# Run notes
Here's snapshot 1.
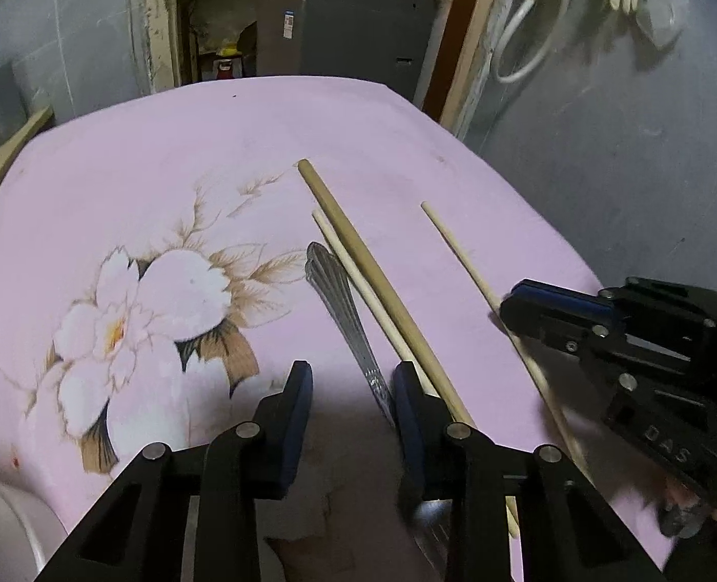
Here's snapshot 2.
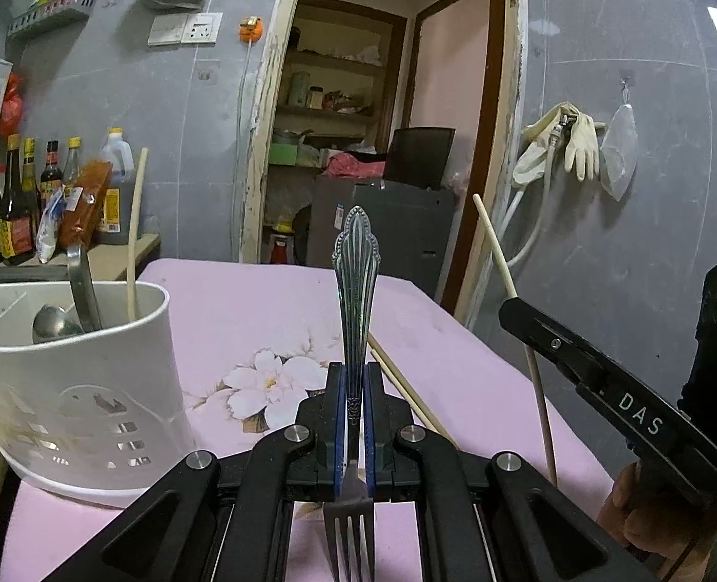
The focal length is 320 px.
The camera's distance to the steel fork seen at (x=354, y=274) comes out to 0.119 meters.
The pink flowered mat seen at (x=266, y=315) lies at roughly 0.375 meters from the camera.
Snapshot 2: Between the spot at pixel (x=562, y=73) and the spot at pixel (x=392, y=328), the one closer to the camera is the spot at pixel (x=392, y=328).
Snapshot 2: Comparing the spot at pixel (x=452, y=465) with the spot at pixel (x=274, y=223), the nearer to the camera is the spot at pixel (x=452, y=465).
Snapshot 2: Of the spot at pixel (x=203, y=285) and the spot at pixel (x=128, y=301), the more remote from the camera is the spot at pixel (x=203, y=285).
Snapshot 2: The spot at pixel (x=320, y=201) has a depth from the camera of 1.443 meters.
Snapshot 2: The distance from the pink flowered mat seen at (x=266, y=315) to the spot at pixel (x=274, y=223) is 1.704 meters.
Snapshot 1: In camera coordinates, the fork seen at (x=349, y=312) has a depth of 0.140 meters.
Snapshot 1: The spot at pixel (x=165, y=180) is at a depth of 0.167 meters.
